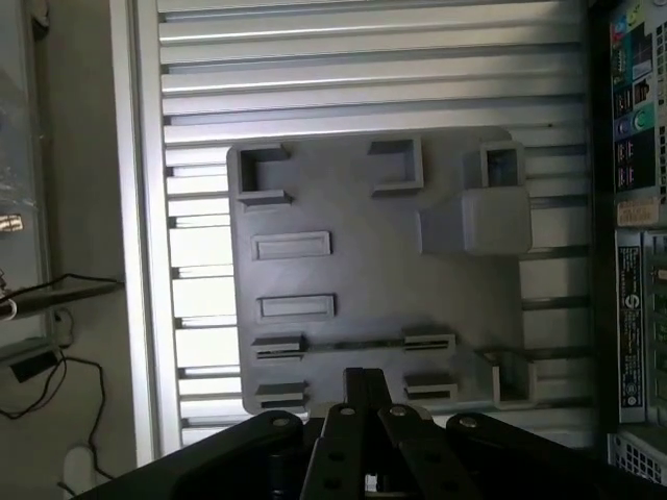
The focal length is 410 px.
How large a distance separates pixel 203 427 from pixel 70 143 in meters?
1.136

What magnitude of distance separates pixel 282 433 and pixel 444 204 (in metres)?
0.162

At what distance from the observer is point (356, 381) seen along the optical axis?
131mm

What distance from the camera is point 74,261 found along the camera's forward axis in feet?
3.780

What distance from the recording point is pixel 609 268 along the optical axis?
0.300m

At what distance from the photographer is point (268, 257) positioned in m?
0.305

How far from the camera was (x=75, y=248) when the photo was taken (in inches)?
45.30

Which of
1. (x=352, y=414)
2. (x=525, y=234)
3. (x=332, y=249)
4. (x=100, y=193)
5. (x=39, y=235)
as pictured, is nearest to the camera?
(x=352, y=414)

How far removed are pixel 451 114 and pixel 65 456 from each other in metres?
1.441

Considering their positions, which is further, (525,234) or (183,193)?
(183,193)

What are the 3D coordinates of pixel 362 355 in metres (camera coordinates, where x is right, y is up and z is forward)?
(0.022, -0.076, 0.309)

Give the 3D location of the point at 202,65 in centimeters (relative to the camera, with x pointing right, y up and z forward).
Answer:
(-10.3, 15.0, 32.1)

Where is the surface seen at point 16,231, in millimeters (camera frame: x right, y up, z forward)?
(-814, 59, 1043)

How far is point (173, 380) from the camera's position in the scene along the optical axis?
32.2cm

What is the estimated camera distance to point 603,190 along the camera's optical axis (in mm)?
298

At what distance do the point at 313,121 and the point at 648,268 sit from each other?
0.885 ft

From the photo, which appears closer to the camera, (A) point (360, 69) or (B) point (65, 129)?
(A) point (360, 69)

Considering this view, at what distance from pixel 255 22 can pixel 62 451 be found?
1388mm

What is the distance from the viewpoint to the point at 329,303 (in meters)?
0.301

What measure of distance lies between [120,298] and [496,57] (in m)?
1.175

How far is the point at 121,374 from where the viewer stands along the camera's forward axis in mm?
1189

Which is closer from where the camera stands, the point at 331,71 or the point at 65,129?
the point at 331,71

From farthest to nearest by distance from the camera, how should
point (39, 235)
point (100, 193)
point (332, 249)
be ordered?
point (100, 193) → point (39, 235) → point (332, 249)
